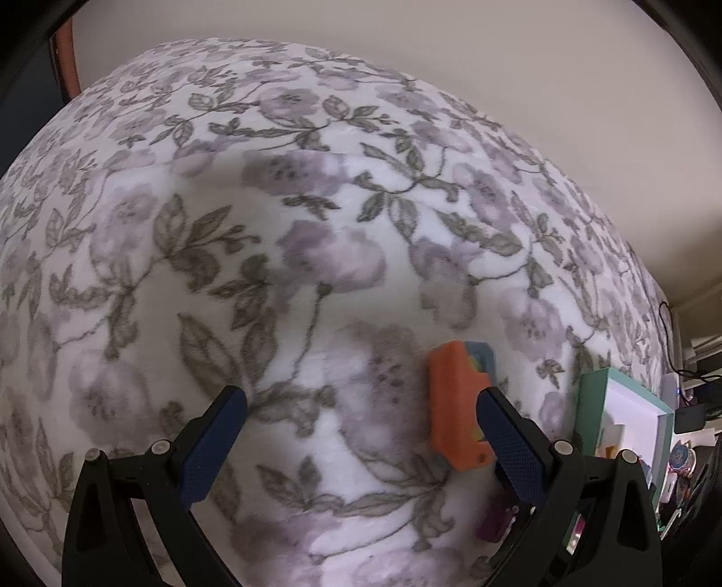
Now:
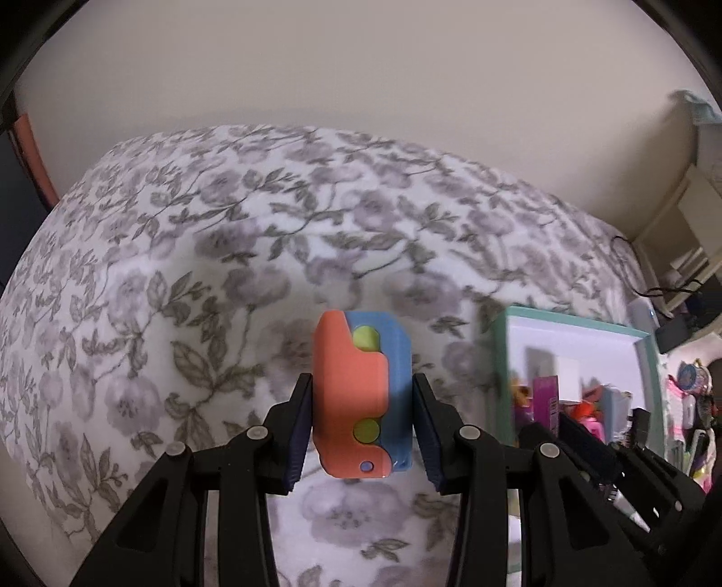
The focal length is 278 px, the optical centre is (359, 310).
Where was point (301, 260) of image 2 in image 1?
[403, 236]
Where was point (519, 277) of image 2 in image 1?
[606, 327]
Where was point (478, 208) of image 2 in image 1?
[577, 235]
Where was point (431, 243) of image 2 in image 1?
[544, 262]
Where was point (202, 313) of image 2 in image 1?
[240, 279]
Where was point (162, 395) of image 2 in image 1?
[155, 401]
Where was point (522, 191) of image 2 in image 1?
[607, 229]
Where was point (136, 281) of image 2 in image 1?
[141, 203]
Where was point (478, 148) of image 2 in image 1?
[577, 167]
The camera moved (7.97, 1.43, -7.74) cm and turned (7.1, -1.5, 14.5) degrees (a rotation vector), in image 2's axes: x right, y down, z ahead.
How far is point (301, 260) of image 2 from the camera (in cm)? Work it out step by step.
Match in image 1: (403, 236)
Lens distortion: small
Corrected for the turn = (403, 236) rotated by (-7.1, 1.5, -14.5) degrees = (394, 262)
Shift in x = 394 − 301 = 93 px
Pixels from centre = 394 − 359 = 35 px
Depth = (focal length × move right − pixels from centre × move ahead) / shift = (278 × 7.97 − 35 × (-7.74)) / 93 = (2215.66 − (-270.9)) / 93 = 2486.56 / 93 = 26.7 cm
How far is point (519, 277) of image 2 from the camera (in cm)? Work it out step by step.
Match in image 1: (606, 327)
Lens distortion: too large to triangulate
Depth ≈ 27.1 cm
